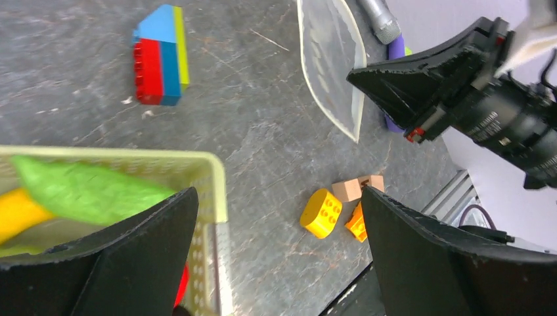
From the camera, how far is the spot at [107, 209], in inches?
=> 8.4 inches
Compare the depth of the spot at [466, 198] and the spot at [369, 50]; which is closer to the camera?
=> The spot at [369, 50]
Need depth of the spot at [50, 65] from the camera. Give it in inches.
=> 11.0 inches
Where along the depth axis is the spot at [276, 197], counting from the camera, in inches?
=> 15.4 inches
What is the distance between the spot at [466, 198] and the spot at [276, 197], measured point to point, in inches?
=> 20.6 inches
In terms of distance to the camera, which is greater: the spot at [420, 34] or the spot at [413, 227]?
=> The spot at [420, 34]
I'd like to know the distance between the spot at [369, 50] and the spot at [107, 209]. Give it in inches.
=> 21.2 inches
